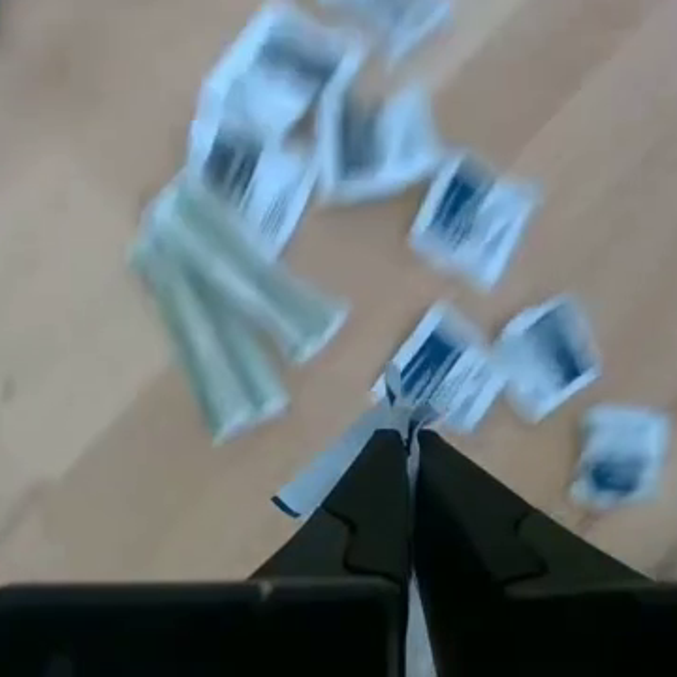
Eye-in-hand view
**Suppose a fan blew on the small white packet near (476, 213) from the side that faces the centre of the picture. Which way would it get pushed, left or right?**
right

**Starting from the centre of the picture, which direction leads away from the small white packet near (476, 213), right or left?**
left

